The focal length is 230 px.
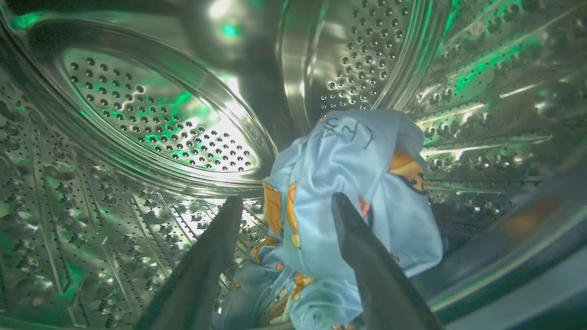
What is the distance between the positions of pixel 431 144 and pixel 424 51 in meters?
0.119

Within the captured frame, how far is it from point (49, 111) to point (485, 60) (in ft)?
1.614

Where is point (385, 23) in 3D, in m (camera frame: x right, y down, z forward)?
(0.112, -0.168, 0.269)

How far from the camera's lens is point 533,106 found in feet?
0.553

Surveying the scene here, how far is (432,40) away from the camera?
26.6cm

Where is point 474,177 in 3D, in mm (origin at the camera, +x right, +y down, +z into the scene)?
(168, 17, 204)

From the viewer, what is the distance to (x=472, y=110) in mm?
221

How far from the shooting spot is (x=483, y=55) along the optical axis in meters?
0.213

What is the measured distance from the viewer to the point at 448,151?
238mm

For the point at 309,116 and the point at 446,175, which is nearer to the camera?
the point at 446,175

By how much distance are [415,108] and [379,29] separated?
112 mm

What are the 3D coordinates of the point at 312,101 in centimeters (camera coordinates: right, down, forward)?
(2.6, -8.2, 31.3)

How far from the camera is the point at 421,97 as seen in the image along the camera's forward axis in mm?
288

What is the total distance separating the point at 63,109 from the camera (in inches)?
10.33

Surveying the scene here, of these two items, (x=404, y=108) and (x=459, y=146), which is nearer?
(x=459, y=146)

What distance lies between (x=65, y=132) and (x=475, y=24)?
0.491 metres

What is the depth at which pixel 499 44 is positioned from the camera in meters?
0.197

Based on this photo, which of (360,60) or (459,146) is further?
(360,60)

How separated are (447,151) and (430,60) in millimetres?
123

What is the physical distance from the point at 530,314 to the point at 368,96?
28.5 centimetres

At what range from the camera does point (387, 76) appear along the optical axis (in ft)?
1.015
